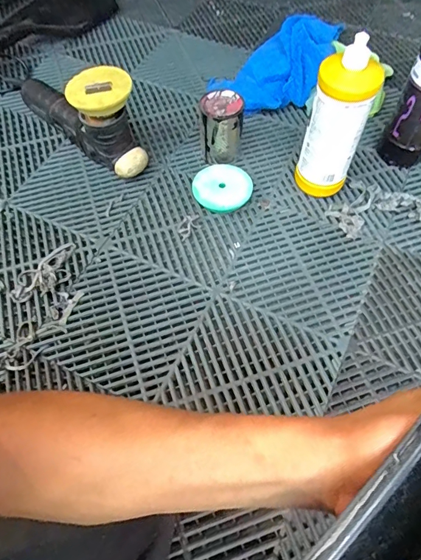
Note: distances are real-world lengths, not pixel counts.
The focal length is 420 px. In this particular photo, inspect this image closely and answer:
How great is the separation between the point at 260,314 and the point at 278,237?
143 millimetres

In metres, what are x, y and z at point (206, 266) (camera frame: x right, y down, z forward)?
(-0.006, -0.022, 0.651)

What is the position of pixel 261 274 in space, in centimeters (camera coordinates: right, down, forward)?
(7.8, -0.8, 63.4)

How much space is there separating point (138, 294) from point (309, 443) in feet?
1.39

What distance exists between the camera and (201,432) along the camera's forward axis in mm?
252

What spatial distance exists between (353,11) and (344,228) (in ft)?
2.29

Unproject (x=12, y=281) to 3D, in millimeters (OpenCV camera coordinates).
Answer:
(-296, 3, 618)

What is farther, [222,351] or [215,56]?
[215,56]

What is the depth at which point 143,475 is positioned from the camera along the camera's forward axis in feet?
0.82

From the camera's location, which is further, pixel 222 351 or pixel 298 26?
pixel 298 26

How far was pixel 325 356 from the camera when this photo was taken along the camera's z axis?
563 mm

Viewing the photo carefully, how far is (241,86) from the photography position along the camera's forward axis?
0.83 m

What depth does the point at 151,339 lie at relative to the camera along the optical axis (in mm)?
576

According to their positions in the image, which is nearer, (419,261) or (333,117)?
(333,117)

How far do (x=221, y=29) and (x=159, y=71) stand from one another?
0.20 m

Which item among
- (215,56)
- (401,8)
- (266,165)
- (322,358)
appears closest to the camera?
(322,358)

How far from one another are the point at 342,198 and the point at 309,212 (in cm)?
6.4

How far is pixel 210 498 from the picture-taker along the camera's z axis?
250mm

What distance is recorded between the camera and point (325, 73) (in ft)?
1.85

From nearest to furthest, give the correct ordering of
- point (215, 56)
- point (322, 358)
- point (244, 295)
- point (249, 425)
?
point (249, 425), point (322, 358), point (244, 295), point (215, 56)

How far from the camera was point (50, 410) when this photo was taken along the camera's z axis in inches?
10.52

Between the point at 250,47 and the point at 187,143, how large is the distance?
0.34 metres

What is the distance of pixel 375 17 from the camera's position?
40.44 inches
